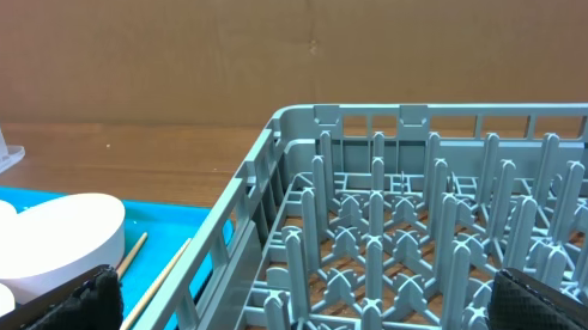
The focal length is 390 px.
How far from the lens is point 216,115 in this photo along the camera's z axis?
68.0 centimetres

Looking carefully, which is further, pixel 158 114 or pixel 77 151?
pixel 158 114

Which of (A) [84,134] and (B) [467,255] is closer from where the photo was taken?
(B) [467,255]

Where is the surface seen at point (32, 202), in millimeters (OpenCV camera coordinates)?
(-325, 47, 493)

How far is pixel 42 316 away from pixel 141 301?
289 mm

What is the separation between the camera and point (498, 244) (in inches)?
13.42

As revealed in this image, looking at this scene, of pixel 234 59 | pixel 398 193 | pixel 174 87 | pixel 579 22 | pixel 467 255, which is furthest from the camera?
pixel 174 87

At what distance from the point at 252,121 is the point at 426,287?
1.429ft

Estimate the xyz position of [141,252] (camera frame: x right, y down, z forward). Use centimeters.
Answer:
(-15.2, 8.8, 39.8)

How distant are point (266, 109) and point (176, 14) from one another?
0.21 m

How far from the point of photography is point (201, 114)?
0.69 m

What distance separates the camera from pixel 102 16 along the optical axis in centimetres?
64.7

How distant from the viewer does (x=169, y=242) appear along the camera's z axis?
16.09 inches

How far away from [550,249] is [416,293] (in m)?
0.10

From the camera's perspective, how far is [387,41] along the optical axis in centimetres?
55.0

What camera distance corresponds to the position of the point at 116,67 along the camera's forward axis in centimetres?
68.6

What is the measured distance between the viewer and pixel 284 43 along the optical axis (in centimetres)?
59.0

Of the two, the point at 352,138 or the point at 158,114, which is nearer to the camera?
the point at 352,138

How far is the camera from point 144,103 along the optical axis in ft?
2.32

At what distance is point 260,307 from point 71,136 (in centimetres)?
56.1

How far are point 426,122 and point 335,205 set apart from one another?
0.13m

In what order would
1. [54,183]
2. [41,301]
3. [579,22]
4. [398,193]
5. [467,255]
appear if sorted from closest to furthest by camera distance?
[41,301]
[467,255]
[398,193]
[579,22]
[54,183]

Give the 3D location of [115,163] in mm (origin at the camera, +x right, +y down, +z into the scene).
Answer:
(-269, -3, 593)
